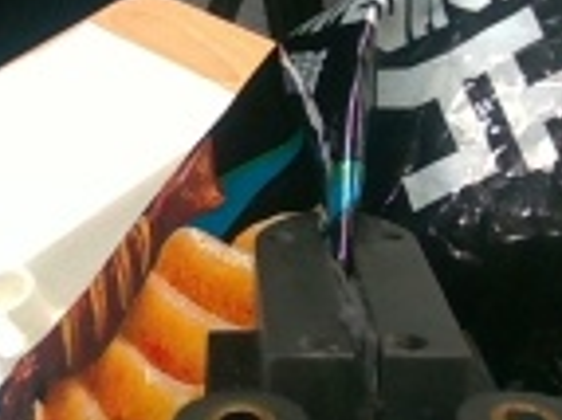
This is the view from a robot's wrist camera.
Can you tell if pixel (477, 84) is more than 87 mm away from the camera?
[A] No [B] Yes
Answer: [B]
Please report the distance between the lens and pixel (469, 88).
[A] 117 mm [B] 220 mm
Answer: [A]
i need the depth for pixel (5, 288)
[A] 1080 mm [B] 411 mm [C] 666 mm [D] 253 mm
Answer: [D]
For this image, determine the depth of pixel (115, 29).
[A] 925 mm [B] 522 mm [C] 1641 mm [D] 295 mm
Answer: [B]
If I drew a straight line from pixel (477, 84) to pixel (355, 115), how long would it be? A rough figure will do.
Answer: 18 mm
